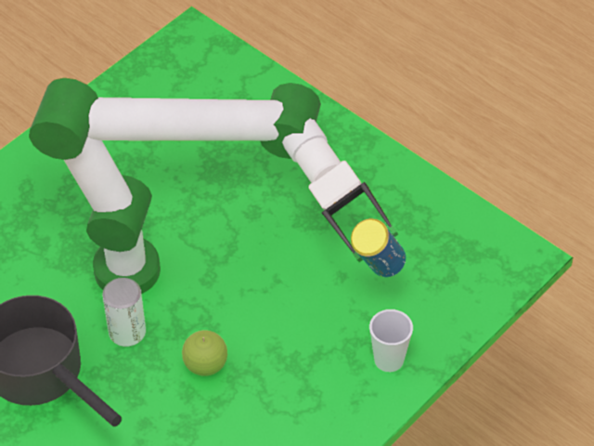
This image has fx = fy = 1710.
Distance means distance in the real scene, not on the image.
As the crow flies, pixel (x=304, y=250) to pixel (x=40, y=360) is 0.5 metres.
The range from the camera to the can at (x=378, y=248) is 2.9 metres.
From where the picture was taken, the cup at (x=390, y=338) is about 3.0 metres away.
Pixel (x=304, y=250) lies at roughly 3.2 metres from the camera.
For pixel (x=224, y=59) versus pixel (x=40, y=360), closer to the camera is pixel (x=40, y=360).
The pot at (x=43, y=355) is at a depth of 3.0 metres.
